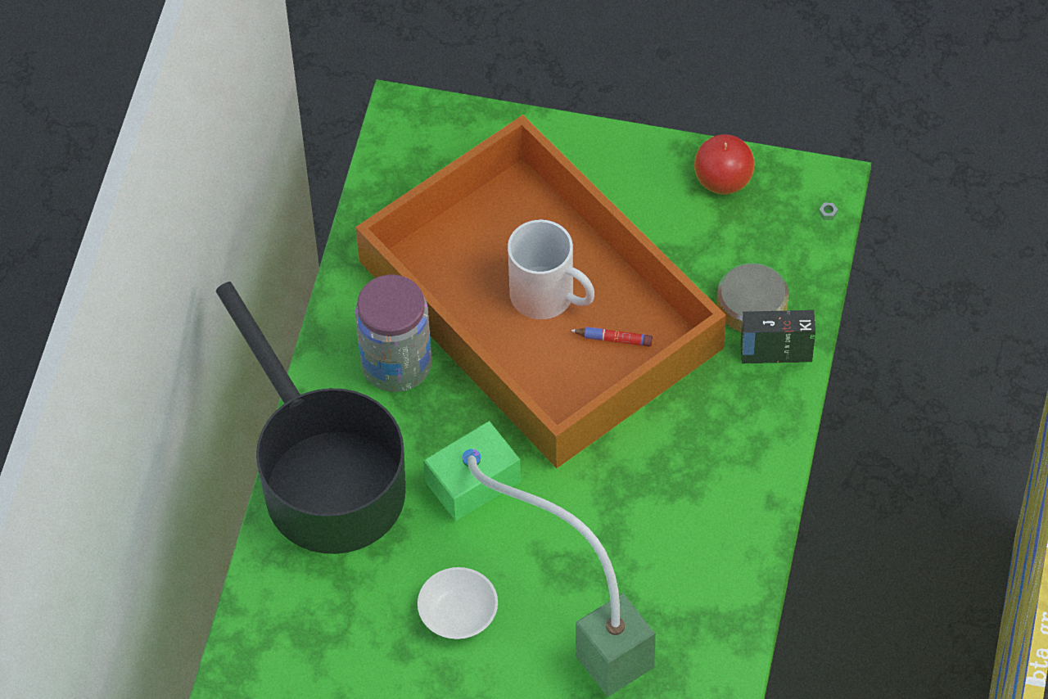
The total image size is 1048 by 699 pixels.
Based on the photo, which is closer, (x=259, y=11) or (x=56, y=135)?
(x=259, y=11)

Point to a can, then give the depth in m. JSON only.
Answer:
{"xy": [751, 292], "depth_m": 3.989}

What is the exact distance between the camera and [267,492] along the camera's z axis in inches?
149.75

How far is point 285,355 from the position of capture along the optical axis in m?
4.519

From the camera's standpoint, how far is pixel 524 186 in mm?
4116

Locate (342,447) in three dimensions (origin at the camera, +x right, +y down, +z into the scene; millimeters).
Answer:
(-214, 115, 3922)

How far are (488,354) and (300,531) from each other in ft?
1.007

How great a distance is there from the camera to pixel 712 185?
4070mm

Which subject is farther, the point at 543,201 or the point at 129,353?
the point at 543,201

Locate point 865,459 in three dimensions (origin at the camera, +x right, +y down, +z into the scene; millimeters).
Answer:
(506, 163, 4916)

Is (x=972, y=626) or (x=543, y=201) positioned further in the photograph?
(x=972, y=626)

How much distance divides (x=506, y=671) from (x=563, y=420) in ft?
1.101

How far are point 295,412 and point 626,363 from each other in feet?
1.337

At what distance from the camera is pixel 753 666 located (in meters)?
3.765

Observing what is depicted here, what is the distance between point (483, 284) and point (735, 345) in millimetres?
316

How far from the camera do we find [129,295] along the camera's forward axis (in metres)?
3.625

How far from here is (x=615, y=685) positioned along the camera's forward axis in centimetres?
373.4

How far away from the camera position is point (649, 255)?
13.070 feet

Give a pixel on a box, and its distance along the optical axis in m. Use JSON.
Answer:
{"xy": [778, 336], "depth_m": 3.927}
